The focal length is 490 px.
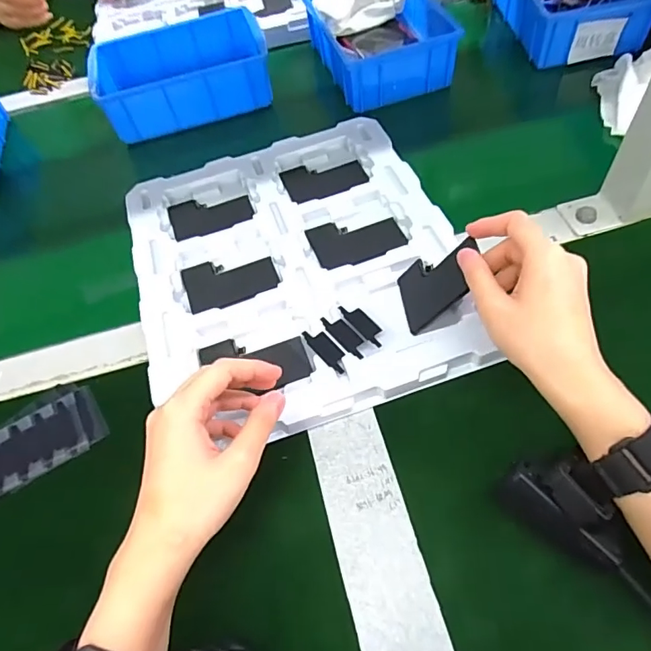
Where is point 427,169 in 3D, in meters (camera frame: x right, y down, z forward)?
(0.205, -0.314, 0.989)

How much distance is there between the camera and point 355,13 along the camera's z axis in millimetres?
608

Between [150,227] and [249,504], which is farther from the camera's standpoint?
[150,227]

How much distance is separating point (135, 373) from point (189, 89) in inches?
12.99

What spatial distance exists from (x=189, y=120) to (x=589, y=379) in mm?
500

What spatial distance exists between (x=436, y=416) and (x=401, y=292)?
108 millimetres

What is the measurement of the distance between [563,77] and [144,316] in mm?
542

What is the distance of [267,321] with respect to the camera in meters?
0.399

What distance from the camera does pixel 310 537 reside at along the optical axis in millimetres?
312

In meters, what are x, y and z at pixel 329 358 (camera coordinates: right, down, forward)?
(0.003, 0.025, 0.366)

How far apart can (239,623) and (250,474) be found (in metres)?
0.088

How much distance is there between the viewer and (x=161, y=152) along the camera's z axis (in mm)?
599

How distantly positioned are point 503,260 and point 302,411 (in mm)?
173

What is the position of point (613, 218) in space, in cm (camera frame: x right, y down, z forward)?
(24.8, -9.2, 42.4)

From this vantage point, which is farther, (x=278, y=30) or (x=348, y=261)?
(x=278, y=30)

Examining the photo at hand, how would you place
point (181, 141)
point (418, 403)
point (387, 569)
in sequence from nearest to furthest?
point (387, 569), point (418, 403), point (181, 141)

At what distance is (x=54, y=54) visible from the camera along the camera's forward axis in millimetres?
716

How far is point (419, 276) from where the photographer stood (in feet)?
1.272

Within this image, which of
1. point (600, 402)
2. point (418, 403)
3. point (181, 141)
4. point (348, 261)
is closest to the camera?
point (600, 402)

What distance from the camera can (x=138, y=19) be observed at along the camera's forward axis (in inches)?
28.32

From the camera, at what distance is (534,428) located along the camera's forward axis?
31.7 centimetres

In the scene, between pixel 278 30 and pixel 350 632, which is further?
pixel 278 30

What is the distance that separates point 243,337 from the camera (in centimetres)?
39.5
